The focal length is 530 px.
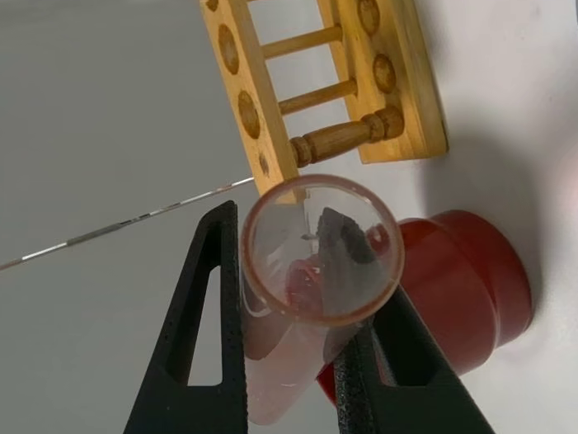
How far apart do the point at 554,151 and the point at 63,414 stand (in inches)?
15.66

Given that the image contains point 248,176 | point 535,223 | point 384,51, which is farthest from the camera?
point 248,176

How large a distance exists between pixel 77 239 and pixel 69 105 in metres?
0.106

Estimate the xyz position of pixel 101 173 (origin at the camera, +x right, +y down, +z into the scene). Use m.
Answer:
(-0.151, -0.035, 0.414)

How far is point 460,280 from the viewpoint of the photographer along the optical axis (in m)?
0.235

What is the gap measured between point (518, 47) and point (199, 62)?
0.928 feet

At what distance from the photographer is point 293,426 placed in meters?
0.497

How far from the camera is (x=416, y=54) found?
25.7cm

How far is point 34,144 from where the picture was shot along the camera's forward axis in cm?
39.4

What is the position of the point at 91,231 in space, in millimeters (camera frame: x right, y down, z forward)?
(-159, 12, 414)

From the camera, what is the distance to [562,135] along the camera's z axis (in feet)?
0.688

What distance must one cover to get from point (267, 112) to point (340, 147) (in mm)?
45

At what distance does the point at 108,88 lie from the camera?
0.412 m

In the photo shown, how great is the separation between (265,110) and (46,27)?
0.257 meters

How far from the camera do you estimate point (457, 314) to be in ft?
0.759

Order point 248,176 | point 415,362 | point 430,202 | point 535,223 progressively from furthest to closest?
point 248,176, point 430,202, point 535,223, point 415,362

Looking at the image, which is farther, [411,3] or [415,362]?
[411,3]

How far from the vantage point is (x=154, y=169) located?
430 millimetres

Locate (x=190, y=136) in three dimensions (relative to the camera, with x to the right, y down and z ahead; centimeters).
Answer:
(-8.2, -6.7, 43.9)

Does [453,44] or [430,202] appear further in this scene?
[430,202]

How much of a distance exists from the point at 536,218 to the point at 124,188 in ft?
0.993

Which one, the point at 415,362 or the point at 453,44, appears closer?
the point at 415,362

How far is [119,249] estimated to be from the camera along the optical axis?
0.424 meters
